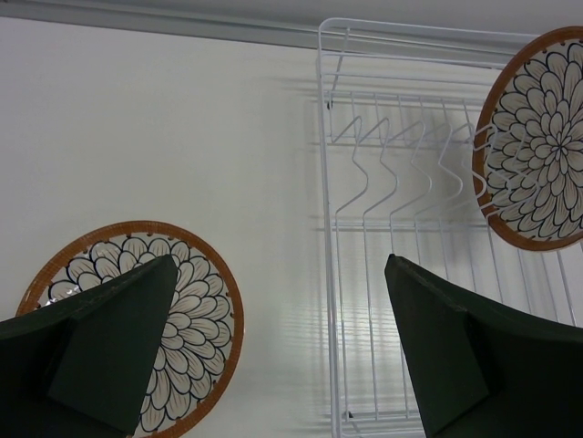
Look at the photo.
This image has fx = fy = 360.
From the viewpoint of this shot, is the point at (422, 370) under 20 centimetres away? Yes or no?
Yes
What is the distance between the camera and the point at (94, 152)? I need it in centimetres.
40.8
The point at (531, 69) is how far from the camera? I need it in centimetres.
35.5
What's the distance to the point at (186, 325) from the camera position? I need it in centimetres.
35.5
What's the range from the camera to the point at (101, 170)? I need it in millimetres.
402
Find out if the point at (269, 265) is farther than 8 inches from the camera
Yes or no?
Yes
